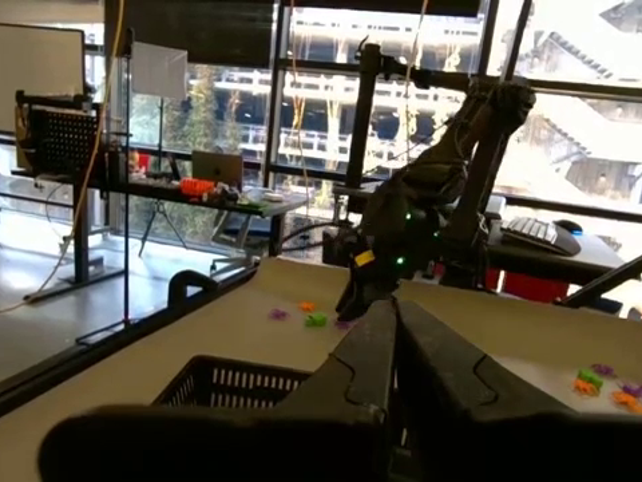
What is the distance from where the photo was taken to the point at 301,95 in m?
3.127

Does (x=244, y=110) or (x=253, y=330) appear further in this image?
(x=244, y=110)

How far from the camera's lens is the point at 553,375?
0.560m

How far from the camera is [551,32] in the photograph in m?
2.804

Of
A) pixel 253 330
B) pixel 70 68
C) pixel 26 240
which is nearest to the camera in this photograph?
pixel 253 330

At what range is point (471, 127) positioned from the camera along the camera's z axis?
2.098 feet

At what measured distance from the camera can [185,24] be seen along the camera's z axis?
317.3 centimetres

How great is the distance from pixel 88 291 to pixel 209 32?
6.437 feet

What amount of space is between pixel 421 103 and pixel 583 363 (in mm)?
2608

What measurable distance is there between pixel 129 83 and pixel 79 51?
0.272 m

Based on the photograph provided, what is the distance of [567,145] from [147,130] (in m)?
3.034

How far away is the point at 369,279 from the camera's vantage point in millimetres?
593

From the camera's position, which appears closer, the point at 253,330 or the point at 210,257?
the point at 253,330

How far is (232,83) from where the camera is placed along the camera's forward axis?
319.8cm

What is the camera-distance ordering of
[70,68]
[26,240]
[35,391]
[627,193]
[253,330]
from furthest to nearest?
[26,240]
[627,193]
[70,68]
[253,330]
[35,391]

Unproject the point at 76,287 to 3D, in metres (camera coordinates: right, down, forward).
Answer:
(-1.489, 0.283, 2.692)

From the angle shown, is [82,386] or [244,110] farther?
[244,110]

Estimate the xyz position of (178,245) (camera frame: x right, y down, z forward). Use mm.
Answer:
(-1116, 38, 3453)

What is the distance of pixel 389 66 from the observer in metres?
1.186

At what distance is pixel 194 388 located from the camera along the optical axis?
1.283 ft

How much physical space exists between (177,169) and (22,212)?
81.41 inches

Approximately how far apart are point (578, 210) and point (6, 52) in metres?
3.601

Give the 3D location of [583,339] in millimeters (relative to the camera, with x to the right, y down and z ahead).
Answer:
(434, 162, 690)
